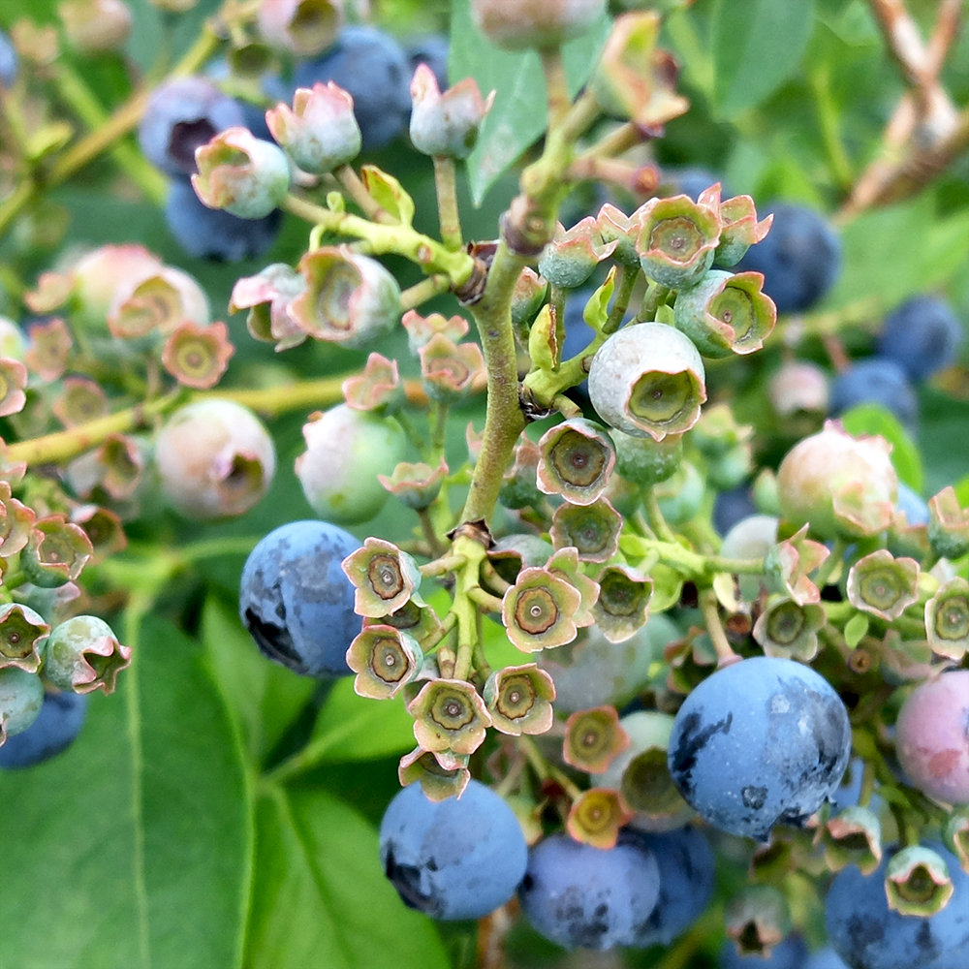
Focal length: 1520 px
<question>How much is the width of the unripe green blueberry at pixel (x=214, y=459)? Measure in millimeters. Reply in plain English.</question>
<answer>The physical width of the unripe green blueberry at pixel (x=214, y=459) comes out to 11 millimeters.</answer>
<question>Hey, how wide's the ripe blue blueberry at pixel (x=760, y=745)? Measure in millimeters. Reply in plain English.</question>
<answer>The estimated width of the ripe blue blueberry at pixel (x=760, y=745) is 14 millimeters.</answer>
